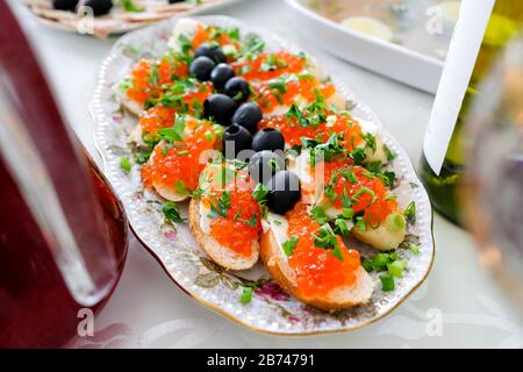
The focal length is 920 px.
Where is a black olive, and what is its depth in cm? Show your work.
Pixel: (284, 192)
Edges: (278, 213), (288, 171)
Apparent span = sqrt((288 - 278)^2 + (213 - 171)^2) = 43 px
Physical span: about 2.9 cm
Depth = focal length * physical span / apparent span = 920 * 2.9 / 43 = 62.0 cm
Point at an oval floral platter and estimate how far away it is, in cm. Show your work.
Pixel: (195, 258)
Edges: (91, 105), (388, 312)
Apparent span = sqrt((388 - 91)^2 + (312 - 105)^2) = 362 px
Physical span: about 24.4 cm
Depth = focal length * physical span / apparent span = 920 * 24.4 / 362 = 62.0 cm
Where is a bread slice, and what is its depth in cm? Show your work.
Pixel: (291, 284)
Edges: (260, 255), (365, 302)
Apparent span = sqrt((365 - 260)^2 + (302 - 255)^2) = 115 px
Physical span: about 7.4 cm
Depth = focal length * physical span / apparent span = 920 * 7.4 / 115 = 59.2 cm
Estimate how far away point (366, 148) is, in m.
0.67
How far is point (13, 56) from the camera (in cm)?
46.6
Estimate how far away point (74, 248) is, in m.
0.49
